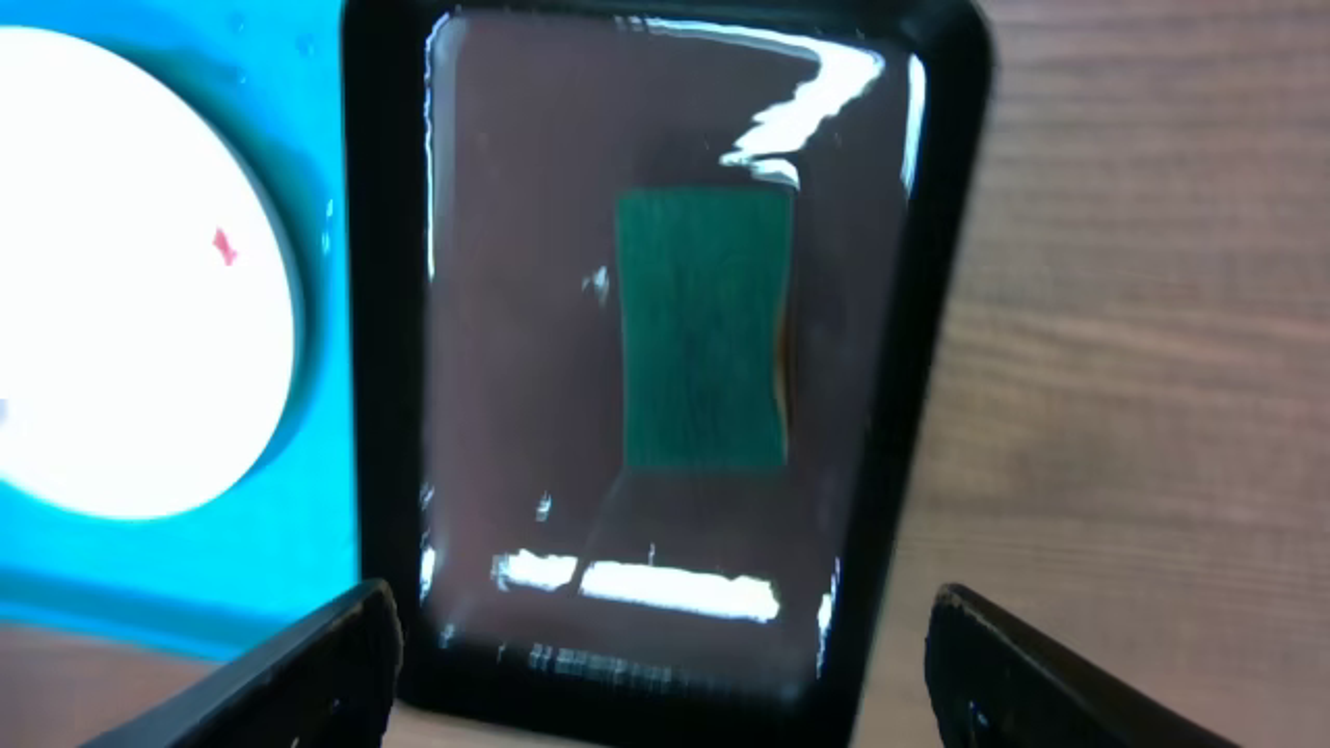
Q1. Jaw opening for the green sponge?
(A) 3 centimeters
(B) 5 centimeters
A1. (B)

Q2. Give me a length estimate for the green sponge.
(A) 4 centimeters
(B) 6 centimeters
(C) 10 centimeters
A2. (C)

